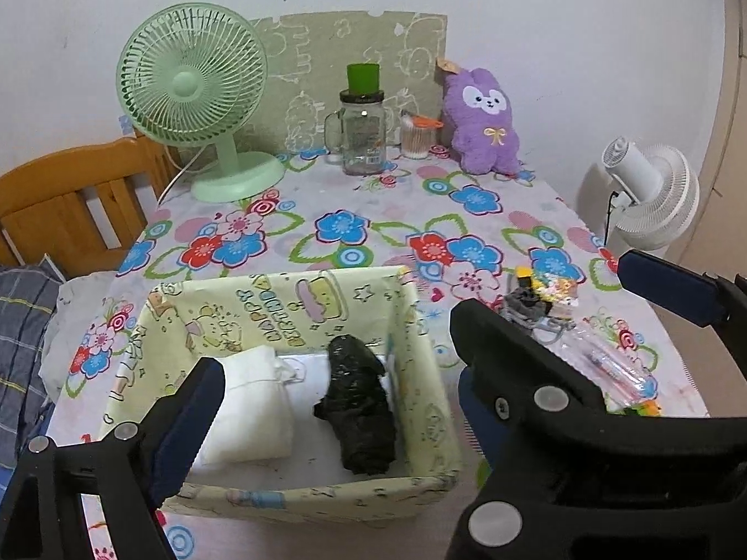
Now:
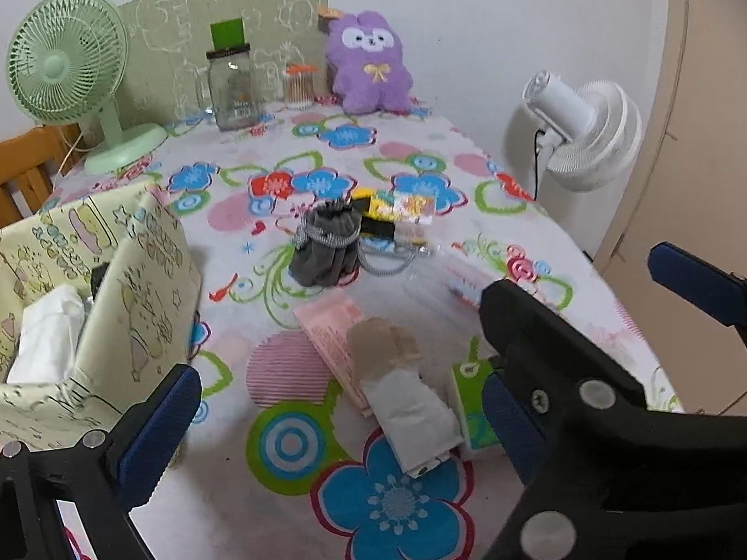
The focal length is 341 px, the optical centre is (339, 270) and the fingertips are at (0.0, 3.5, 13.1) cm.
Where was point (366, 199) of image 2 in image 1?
[527, 279]
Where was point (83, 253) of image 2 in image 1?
[300, 320]
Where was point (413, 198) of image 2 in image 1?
[561, 281]
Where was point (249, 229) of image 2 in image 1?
[428, 295]
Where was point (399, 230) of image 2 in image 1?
[554, 309]
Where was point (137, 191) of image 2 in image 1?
[388, 273]
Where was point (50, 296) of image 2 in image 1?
[246, 358]
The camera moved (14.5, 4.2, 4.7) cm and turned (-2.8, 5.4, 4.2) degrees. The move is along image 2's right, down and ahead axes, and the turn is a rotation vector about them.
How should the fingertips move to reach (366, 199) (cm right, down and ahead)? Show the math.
Same point in image 1: (527, 279)
Lens distortion: too large to triangulate
Estimated depth ≈ 28.9 cm
Right of the camera = (x - centre x) × depth / focal length = (366 - 339) × 28.9 / 341 = 2.3 cm
Down from the camera = (y - centre y) × depth / focal length = (199 - 270) × 28.9 / 341 = -6.0 cm
From the fingertips = (right, down, depth) - fingertips = (2.3, -6.0, 28.9) - (0.0, 3.5, 13.1) = (2.3, -9.5, 15.8) cm
If I closed now, would that point be between the fingertips? no
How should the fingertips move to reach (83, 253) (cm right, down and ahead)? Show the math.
Same point in image 1: (300, 320)
Lens distortion: too large to triangulate
Estimated depth ≈ 20.7 cm
Right of the camera ≈ -19.6 cm
Down from the camera ≈ -1.3 cm
From the fingertips = (right, down, depth) - fingertips = (-19.6, -1.3, 20.7) - (0.0, 3.5, 13.1) = (-19.6, -4.8, 7.6) cm
If I closed now, would that point be between the fingertips? no
